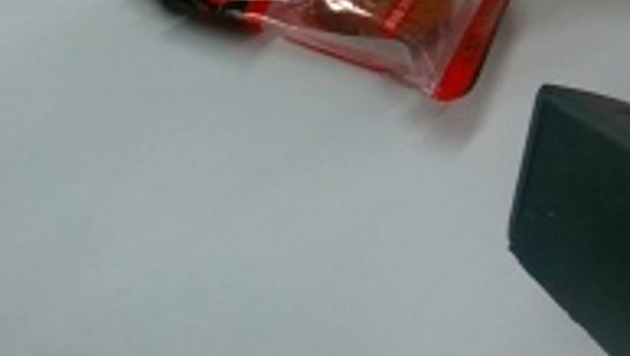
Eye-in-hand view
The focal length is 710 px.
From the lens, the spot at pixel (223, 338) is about 20.0cm away.
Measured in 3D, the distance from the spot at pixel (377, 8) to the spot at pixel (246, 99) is 6.7cm.
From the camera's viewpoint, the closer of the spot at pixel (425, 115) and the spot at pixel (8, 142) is the spot at pixel (8, 142).
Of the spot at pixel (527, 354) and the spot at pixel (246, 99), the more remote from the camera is the spot at pixel (246, 99).
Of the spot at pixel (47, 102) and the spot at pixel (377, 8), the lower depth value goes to the spot at pixel (47, 102).
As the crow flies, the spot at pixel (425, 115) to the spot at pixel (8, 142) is 15.7cm.
